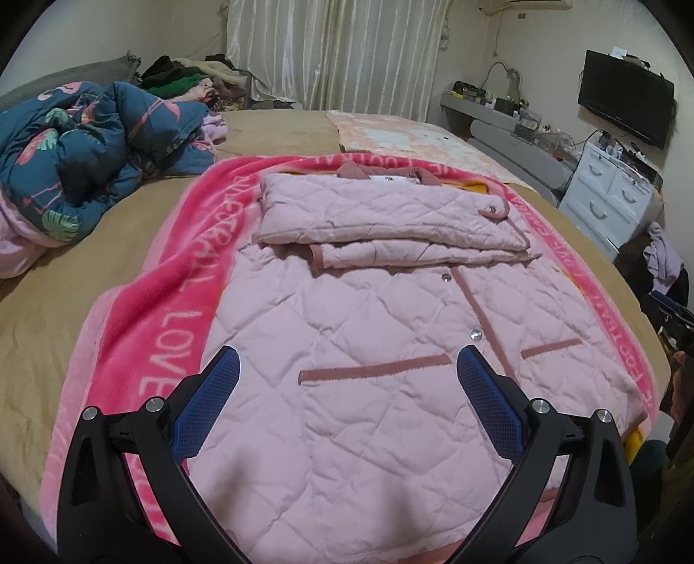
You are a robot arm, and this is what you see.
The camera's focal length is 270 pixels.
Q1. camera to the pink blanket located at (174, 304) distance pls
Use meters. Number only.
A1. 0.281

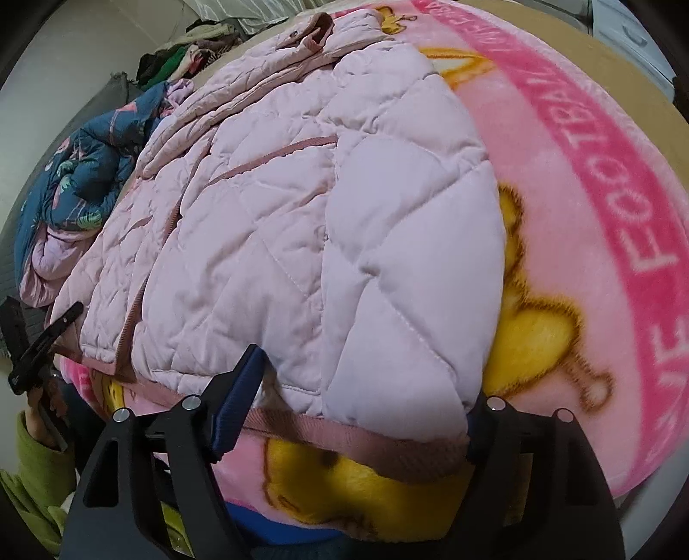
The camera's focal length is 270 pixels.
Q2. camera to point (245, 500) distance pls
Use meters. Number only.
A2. 0.120

